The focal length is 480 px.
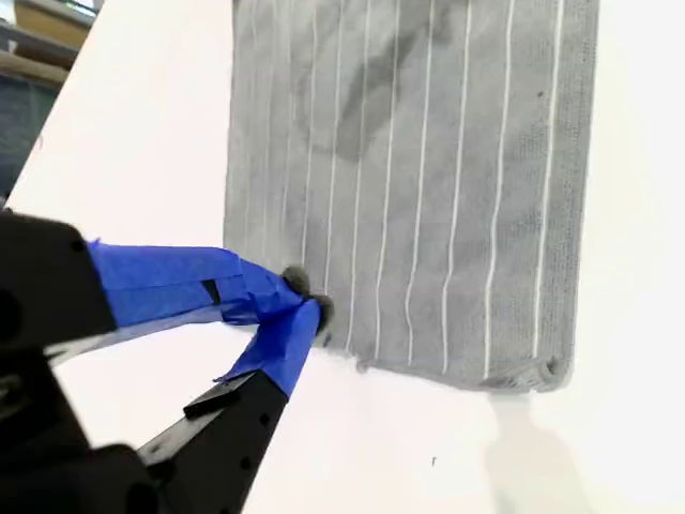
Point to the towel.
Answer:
(429, 182)

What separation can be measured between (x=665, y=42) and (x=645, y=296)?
0.368 ft

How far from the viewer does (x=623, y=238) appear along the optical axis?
0.718 ft

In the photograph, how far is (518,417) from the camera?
0.802 ft

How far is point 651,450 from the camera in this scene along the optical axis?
207 millimetres

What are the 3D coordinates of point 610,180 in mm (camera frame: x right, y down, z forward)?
(122, -35, 224)

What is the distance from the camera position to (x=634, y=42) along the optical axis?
0.723 feet

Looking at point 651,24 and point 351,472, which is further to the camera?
point 351,472

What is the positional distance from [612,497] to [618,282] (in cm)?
9.5

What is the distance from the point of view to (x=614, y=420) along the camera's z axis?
21.7 centimetres

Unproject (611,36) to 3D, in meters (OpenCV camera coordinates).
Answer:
(0.124, -0.103, 0.227)

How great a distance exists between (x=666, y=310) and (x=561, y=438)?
7.6cm

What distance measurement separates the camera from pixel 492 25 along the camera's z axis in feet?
0.827

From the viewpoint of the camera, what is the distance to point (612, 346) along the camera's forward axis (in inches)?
8.63

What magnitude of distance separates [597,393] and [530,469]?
0.052 meters

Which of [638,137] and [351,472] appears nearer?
[638,137]

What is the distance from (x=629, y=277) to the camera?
216mm
